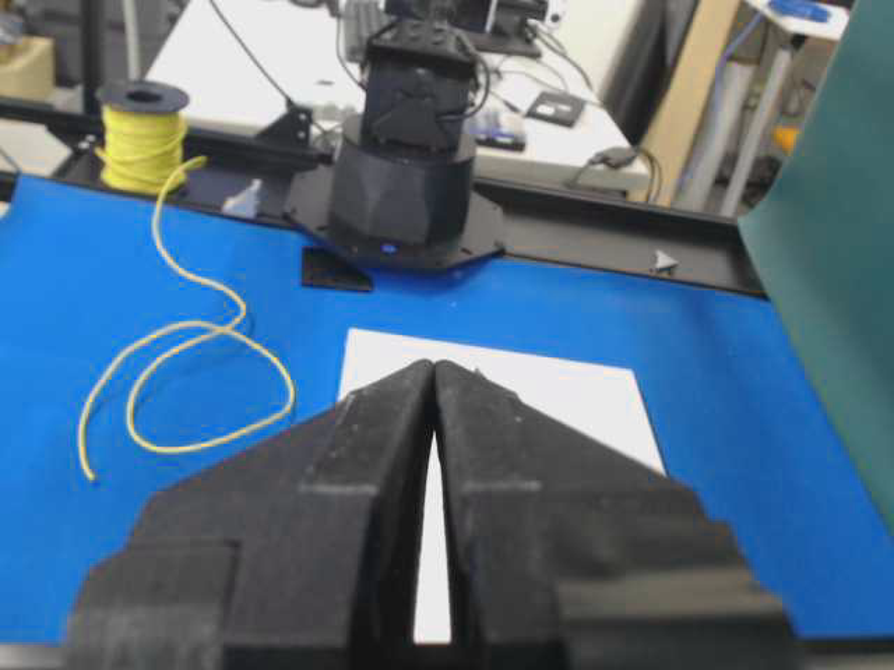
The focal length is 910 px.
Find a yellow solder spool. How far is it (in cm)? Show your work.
Location: (141, 133)
Edge pixels: (144, 81), (144, 194)
Apparent size = 194 - 81 = 113 px
Actual size ≈ 10.3 cm
Distance = focal length * actual size / apparent size = 910 * 10.3 / 113 = 82.9 cm
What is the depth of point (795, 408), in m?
0.698
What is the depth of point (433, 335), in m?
0.690
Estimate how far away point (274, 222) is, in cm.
79.5
